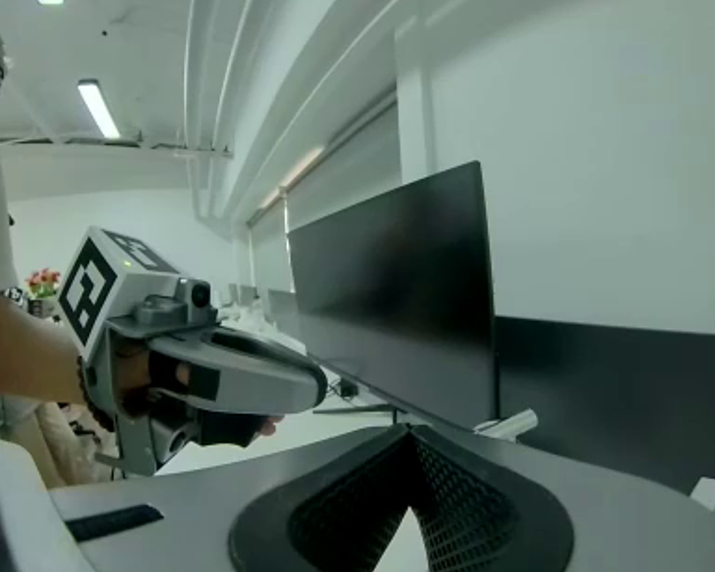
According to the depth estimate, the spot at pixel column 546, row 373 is 0.36 m from the camera.
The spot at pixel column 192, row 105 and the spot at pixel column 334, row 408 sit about 1.63 m from each other.
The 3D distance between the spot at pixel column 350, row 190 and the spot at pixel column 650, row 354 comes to 1.31 m.
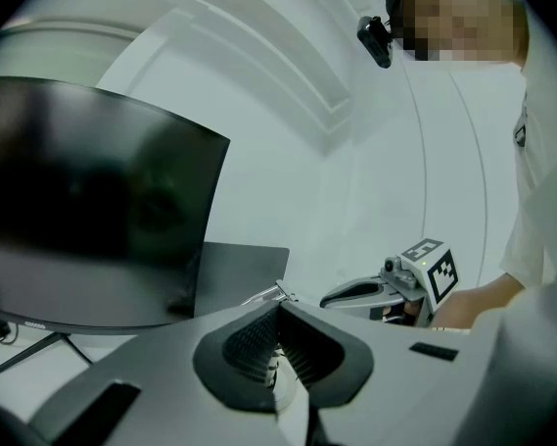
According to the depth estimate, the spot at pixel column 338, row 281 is 0.70 m from the camera.
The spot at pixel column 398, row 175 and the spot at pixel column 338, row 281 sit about 0.61 m from each other.
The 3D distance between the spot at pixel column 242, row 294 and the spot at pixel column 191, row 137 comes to 0.47 m.
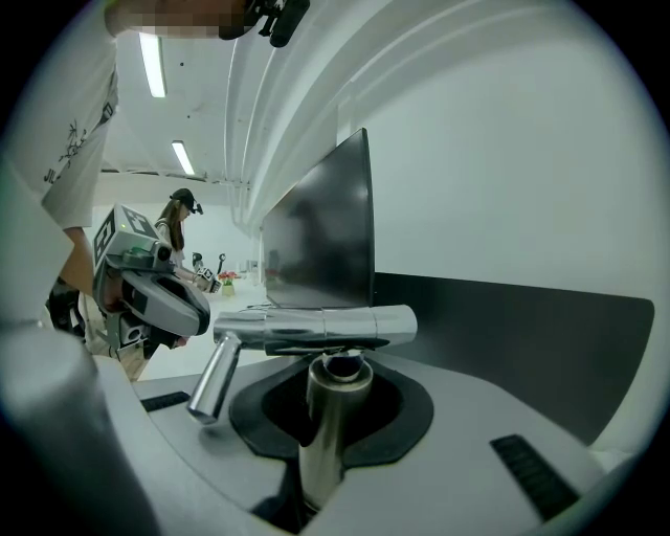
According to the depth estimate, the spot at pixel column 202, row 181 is 3.23 m from the camera.
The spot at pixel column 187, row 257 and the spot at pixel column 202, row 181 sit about 2.08 m from each other.
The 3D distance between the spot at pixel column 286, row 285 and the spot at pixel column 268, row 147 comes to 1.75 m.
